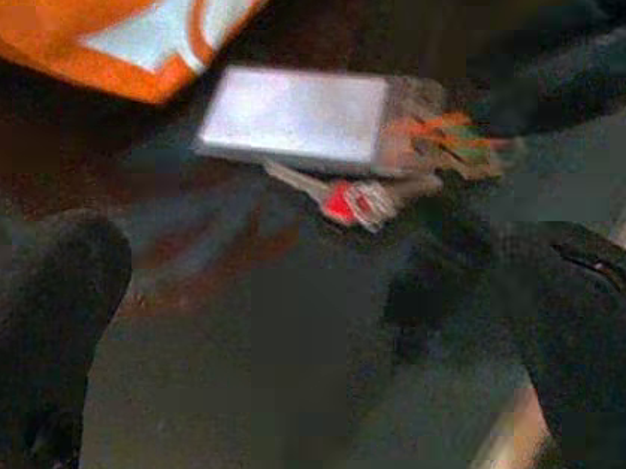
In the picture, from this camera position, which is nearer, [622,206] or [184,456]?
[184,456]

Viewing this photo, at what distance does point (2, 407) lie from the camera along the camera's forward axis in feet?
0.202

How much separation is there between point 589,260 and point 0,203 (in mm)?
255

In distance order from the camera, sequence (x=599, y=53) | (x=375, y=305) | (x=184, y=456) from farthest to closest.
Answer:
(x=375, y=305) → (x=184, y=456) → (x=599, y=53)

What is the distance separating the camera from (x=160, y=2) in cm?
24.8

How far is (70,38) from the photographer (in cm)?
23.8

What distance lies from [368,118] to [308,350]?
0.109 metres

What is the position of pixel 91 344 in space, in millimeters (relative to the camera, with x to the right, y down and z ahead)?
(-32, 16, 85)

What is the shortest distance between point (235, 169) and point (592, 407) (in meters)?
0.218

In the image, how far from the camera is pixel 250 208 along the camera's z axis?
27.1cm

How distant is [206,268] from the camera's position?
0.844ft

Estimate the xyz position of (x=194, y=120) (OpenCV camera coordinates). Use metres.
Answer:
(-0.059, -0.056, 0.293)

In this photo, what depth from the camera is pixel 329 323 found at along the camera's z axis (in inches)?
9.81

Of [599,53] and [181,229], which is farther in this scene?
[181,229]

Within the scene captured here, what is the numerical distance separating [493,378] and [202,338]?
0.375ft

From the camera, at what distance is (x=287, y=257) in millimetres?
261

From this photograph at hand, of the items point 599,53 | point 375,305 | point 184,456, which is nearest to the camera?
point 599,53

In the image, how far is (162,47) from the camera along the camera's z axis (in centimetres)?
26.6

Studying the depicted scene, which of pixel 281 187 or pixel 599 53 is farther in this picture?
pixel 281 187

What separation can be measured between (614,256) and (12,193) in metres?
0.257

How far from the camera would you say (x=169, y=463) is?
221 millimetres

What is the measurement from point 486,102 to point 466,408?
0.115 meters

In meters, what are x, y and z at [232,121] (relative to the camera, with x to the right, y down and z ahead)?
(-0.039, -0.053, 0.284)
